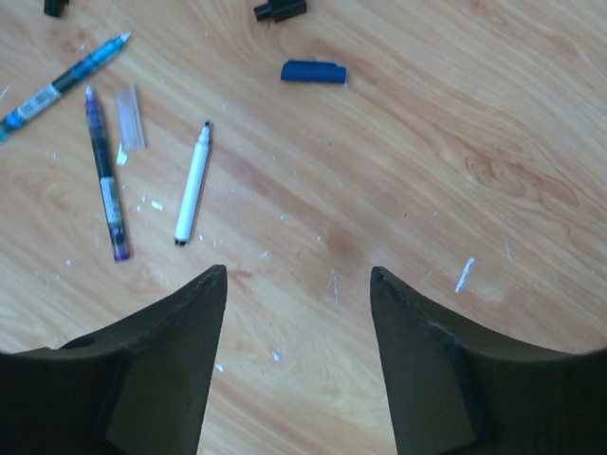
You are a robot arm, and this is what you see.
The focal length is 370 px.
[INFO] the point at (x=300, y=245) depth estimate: 10 inches.
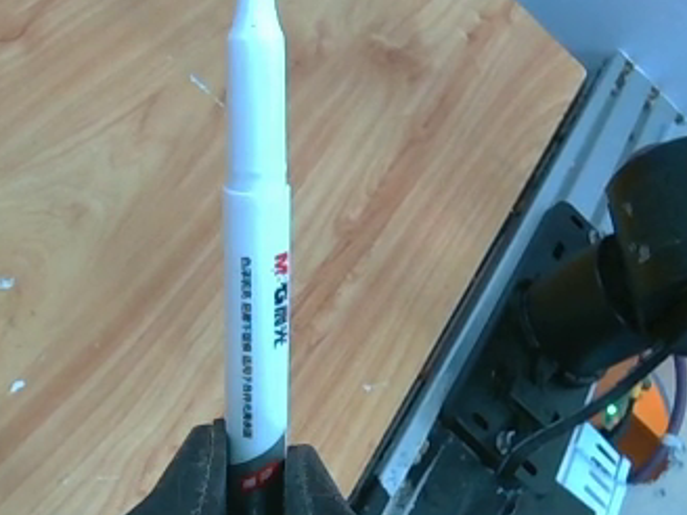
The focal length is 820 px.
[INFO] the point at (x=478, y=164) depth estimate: 21 inches.
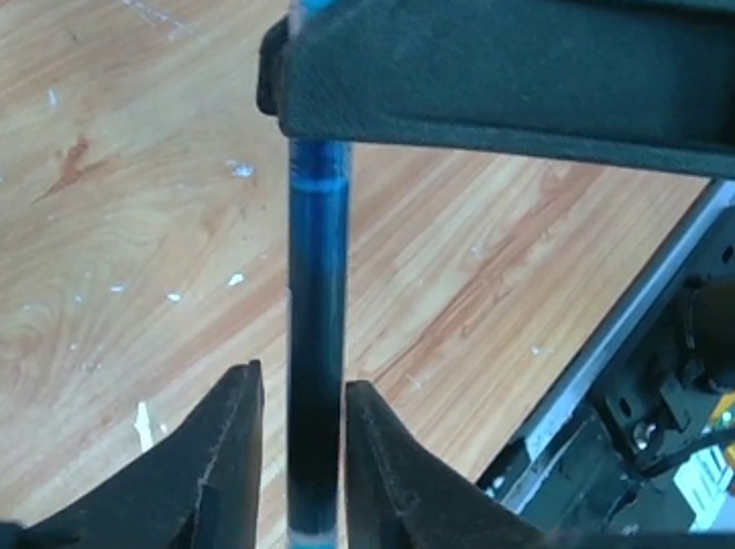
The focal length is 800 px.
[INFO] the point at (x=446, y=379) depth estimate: 14 inches.
